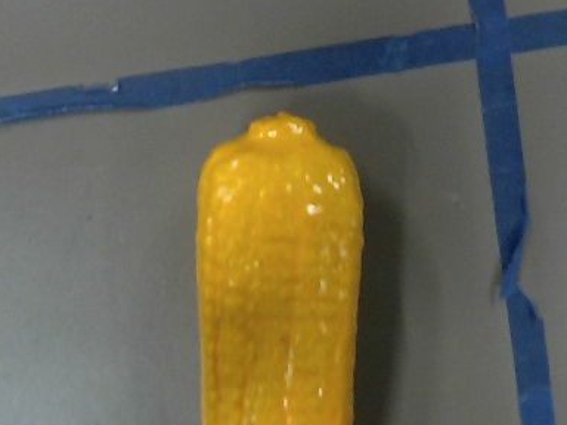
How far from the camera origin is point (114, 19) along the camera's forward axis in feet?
0.61

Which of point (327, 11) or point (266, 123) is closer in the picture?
point (266, 123)

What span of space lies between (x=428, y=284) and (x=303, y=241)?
0.05m

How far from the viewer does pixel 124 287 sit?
0.19m

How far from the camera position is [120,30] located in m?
0.19

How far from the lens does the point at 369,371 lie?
194 millimetres

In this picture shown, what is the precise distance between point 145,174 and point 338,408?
3.23 inches

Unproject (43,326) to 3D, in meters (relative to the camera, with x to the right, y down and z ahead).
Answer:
(-0.068, 0.033, 0.194)

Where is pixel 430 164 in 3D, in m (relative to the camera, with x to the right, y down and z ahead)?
(0.041, -0.013, 0.190)

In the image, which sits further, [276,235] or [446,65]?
[446,65]

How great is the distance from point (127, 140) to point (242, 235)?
0.177 ft

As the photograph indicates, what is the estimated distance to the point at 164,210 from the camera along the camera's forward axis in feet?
0.63

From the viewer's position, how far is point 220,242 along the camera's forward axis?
6.23 inches

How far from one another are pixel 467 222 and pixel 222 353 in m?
0.08

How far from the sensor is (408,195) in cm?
19.0

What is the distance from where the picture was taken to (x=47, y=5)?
7.34 inches

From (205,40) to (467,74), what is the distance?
0.07 metres

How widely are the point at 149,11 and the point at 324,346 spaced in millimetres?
102

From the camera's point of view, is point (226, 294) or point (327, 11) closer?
point (226, 294)

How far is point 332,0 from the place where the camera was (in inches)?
7.32

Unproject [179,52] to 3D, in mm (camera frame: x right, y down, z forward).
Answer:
(-28, -44, 187)
